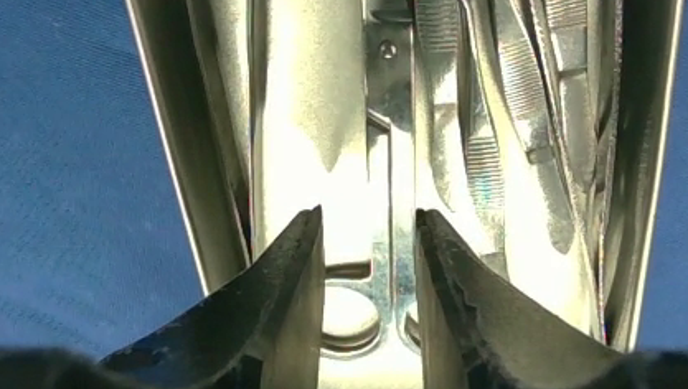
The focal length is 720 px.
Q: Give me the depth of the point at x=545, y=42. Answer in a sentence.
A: The camera sees the point at x=545, y=42 at a depth of 14 cm.
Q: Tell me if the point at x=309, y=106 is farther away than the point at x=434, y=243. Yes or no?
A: Yes
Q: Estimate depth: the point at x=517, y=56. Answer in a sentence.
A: Looking through the camera, the point at x=517, y=56 is about 14 cm away.
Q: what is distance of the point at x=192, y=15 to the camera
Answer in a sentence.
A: The point at x=192, y=15 has a depth from the camera of 14 cm.
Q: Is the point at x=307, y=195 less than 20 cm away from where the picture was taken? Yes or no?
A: Yes
